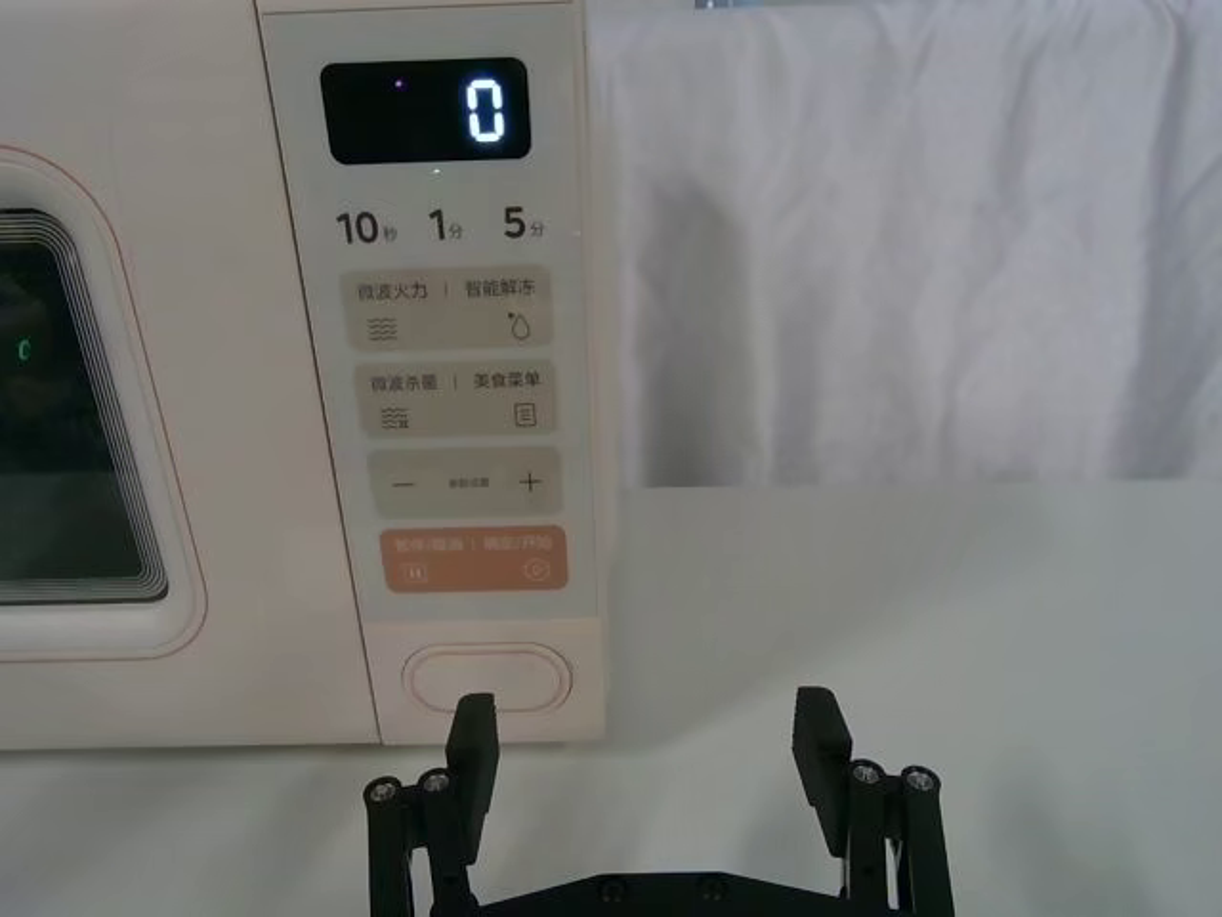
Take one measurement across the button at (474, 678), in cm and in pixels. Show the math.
True size: about 5.7 cm
Edges: (403, 678), (571, 678)
Size in the image = 571 - 403 = 168 px
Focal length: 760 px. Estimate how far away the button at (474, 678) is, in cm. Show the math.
Depth = focal length * true size / size in the image = 760 * 5.7 / 168 = 25.8 cm
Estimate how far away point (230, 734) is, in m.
0.267
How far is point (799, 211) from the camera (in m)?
0.521
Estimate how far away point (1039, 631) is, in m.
0.350
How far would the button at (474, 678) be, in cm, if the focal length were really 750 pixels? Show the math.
Depth = focal length * true size / size in the image = 750 * 5.7 / 168 = 25.4 cm
